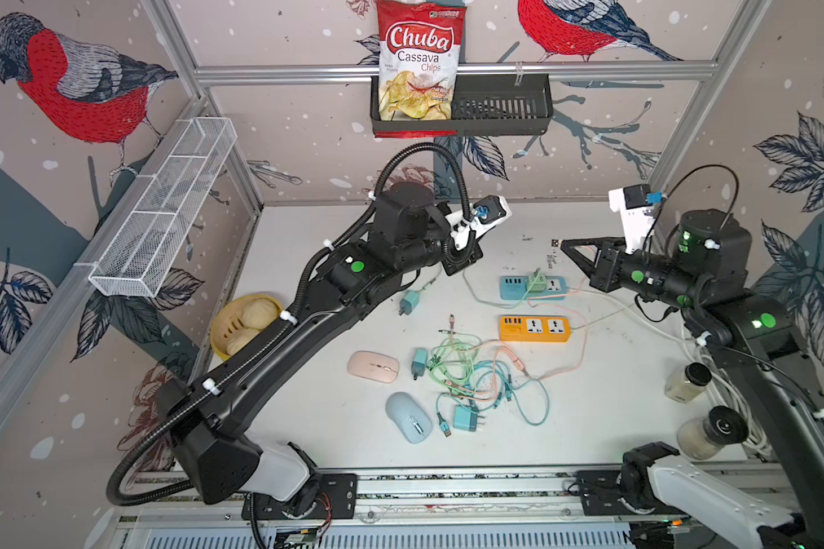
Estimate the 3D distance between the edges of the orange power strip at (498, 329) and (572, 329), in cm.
16.8
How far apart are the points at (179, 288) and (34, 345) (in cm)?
36.9
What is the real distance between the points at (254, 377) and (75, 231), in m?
0.486
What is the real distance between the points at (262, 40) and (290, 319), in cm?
72.9
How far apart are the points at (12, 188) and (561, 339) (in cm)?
100.5
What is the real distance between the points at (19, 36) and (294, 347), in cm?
61.1
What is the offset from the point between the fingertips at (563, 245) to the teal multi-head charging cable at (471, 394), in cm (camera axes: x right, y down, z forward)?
-12.2, 31.6, 21.5
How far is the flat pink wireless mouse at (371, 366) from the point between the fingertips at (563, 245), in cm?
49.0
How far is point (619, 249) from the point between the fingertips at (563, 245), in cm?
11.4
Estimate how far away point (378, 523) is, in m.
0.721
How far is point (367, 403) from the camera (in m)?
0.864
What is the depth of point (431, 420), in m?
0.831
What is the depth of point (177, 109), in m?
0.939
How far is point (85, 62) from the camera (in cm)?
68.9
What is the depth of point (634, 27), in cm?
90.2
